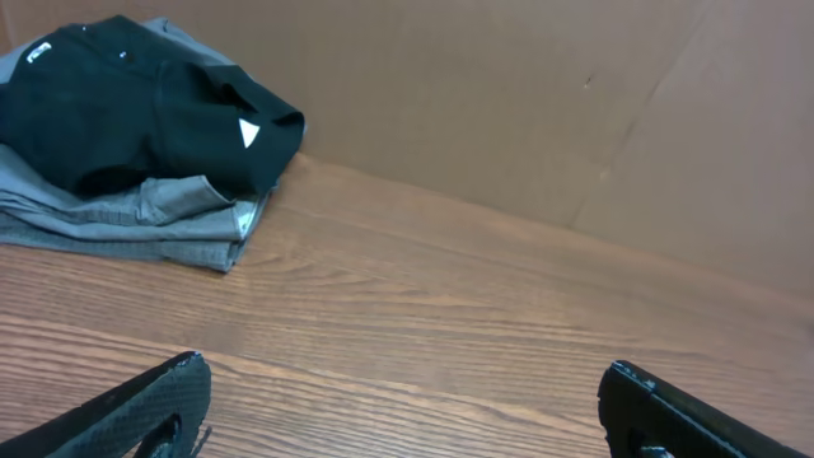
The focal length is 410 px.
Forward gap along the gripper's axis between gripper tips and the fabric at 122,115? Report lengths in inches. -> around 10.3 in
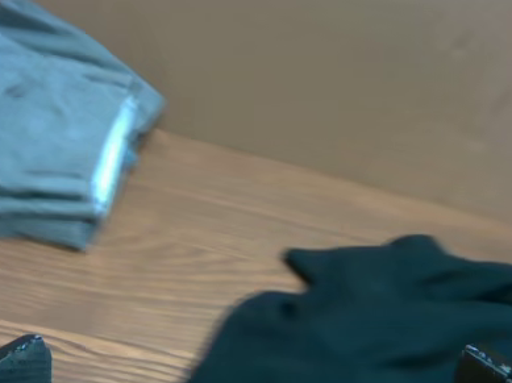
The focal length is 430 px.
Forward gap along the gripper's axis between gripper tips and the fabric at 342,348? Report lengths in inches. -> around 5.8 in
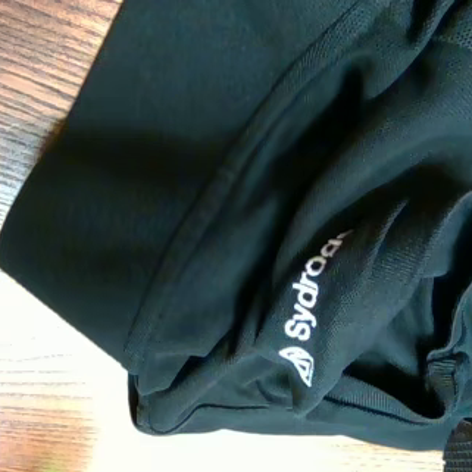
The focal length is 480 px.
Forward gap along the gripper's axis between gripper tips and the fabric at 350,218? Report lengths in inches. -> around 3.0 in
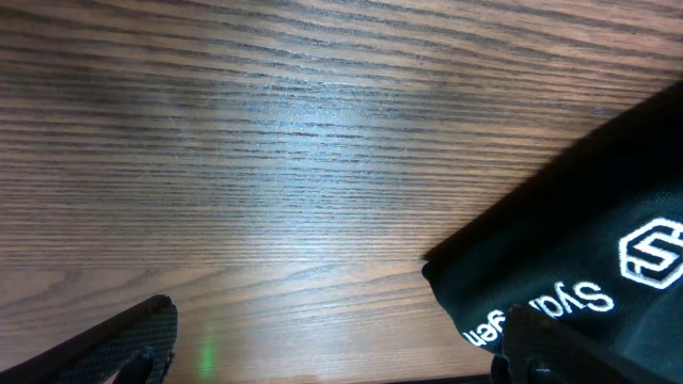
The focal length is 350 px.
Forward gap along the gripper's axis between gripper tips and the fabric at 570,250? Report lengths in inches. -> around 1.4 in
